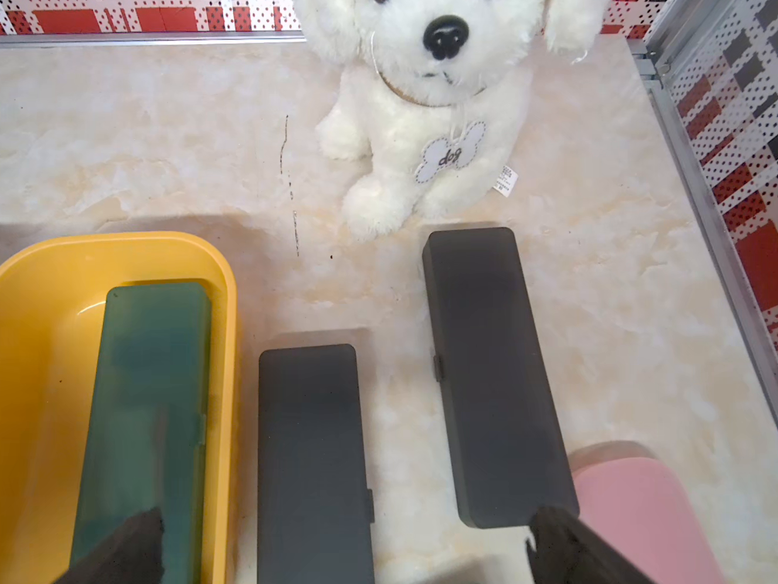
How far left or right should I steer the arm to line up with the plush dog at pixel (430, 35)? Should be 3.8 cm to the right.
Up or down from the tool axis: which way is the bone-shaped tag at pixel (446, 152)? It's up in the gripper's frame.
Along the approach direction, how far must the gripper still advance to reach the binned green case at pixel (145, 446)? Still 12.7 cm.
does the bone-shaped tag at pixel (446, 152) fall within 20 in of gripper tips yep
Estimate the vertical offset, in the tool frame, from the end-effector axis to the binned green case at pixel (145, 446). The gripper should go 9.3 cm down.
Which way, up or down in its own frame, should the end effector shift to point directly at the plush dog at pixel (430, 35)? The gripper should go up.
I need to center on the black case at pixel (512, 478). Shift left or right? Right, no doubt.
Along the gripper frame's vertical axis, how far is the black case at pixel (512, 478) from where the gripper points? Move 10.6 cm down.
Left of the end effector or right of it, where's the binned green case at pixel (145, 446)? The binned green case at pixel (145, 446)? left.
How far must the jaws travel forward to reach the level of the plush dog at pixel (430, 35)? Looks like 15.2 cm.
